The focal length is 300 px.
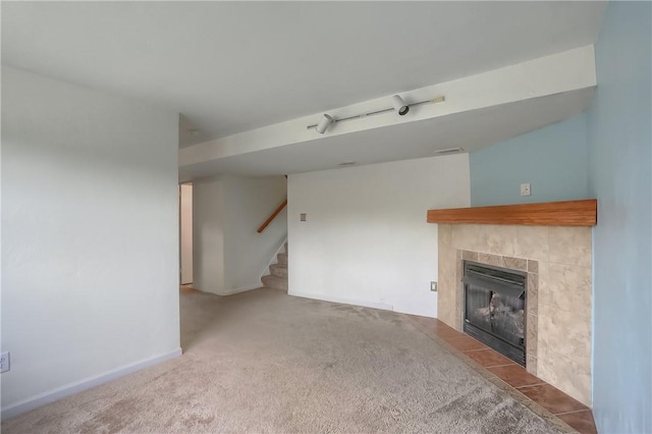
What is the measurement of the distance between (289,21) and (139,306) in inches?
87.4

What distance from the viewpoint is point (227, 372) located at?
2.28 metres

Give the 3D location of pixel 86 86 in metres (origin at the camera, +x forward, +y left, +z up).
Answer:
(2.09, 1.64, 0.90)

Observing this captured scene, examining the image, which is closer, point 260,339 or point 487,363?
point 487,363

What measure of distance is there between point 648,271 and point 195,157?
12.6 ft

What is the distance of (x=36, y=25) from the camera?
4.81 ft

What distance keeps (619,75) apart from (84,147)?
297cm

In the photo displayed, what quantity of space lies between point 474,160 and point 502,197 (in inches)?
22.4

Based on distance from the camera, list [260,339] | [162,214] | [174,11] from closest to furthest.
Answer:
1. [174,11]
2. [162,214]
3. [260,339]

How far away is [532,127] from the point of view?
95.0 inches

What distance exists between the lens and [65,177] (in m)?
2.01

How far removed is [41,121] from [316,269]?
3380 millimetres

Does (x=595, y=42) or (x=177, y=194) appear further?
(x=177, y=194)

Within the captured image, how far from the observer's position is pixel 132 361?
2307 mm

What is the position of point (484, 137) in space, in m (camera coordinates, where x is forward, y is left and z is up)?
(2.66, -1.38, 0.70)

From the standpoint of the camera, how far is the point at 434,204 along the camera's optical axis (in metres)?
3.57

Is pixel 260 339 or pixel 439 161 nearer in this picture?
pixel 260 339

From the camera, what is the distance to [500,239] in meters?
2.60

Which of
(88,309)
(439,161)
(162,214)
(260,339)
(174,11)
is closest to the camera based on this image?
(174,11)

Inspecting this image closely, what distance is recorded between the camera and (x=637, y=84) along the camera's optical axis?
3.36 ft

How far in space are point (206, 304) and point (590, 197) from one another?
14.0 ft

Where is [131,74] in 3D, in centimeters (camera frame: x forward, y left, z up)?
(194, 124, 91)

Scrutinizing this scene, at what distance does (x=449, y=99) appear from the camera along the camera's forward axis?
206 centimetres
